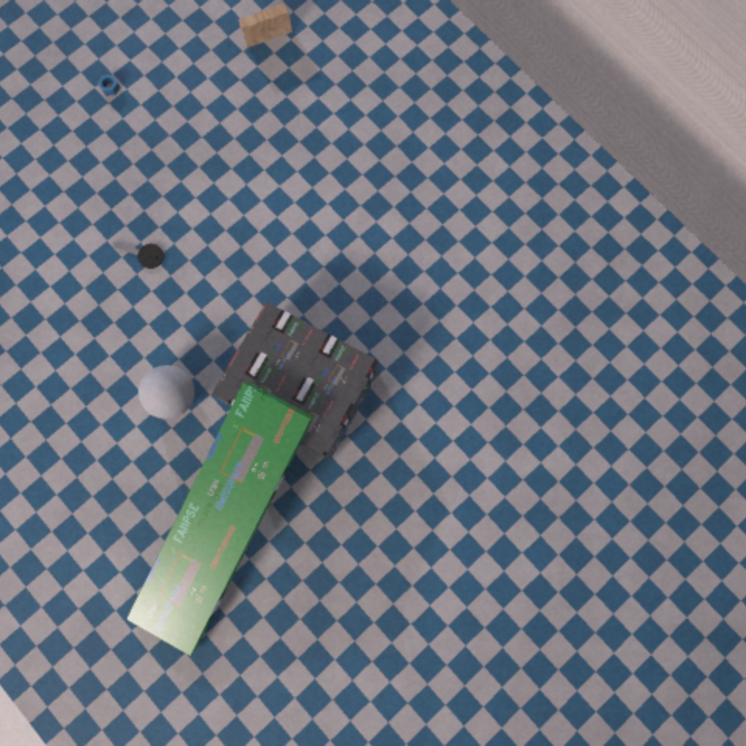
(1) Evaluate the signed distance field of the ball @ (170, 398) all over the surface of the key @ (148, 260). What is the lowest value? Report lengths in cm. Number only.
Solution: 11.6
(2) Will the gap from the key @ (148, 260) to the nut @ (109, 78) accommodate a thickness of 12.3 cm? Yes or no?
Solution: yes
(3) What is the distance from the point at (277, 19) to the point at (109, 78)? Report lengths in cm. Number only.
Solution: 19.8
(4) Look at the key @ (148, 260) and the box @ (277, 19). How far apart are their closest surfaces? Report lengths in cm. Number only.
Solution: 25.3
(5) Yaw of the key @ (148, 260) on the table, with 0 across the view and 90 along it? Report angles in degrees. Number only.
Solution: 3
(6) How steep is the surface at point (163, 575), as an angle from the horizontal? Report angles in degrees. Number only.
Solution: 15
